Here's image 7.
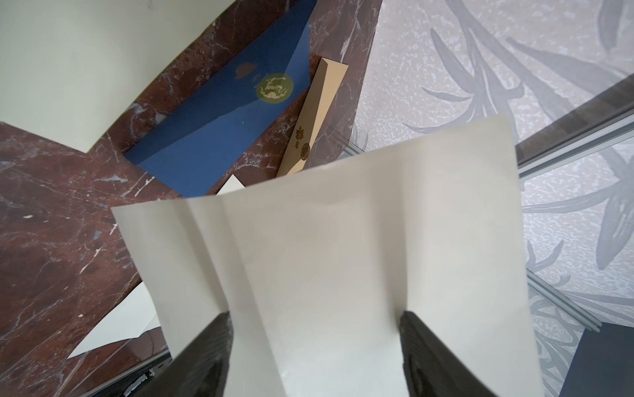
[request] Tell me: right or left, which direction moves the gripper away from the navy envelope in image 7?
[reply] right
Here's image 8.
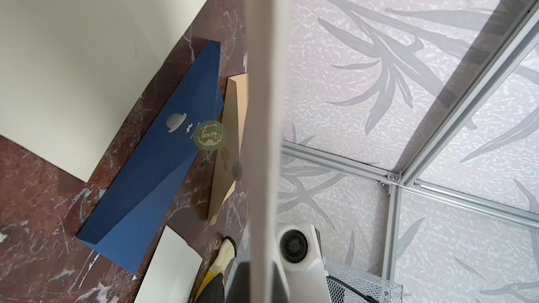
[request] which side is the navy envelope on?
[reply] left
